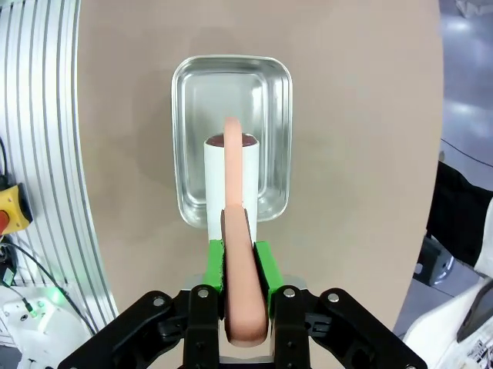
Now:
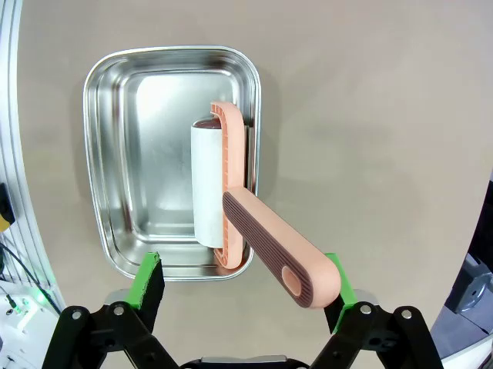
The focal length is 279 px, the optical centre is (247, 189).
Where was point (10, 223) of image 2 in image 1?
[29, 221]
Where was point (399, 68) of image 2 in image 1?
[368, 70]
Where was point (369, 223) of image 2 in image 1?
[355, 181]
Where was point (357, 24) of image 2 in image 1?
[340, 41]
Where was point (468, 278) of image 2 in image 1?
[436, 251]
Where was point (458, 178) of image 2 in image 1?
[415, 146]
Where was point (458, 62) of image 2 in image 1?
[409, 63]
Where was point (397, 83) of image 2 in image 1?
[367, 80]
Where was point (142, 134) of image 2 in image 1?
[197, 119]
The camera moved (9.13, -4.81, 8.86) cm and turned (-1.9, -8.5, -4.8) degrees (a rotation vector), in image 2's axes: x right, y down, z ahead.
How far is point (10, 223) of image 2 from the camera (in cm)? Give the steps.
Match in image 1: (29, 221)
Lens distortion: too large to triangulate
Estimated depth ≈ 38.0 cm
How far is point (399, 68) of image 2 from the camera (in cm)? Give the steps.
Match in image 1: (368, 70)
Lens distortion: too large to triangulate
Estimated depth ≈ 23.6 cm
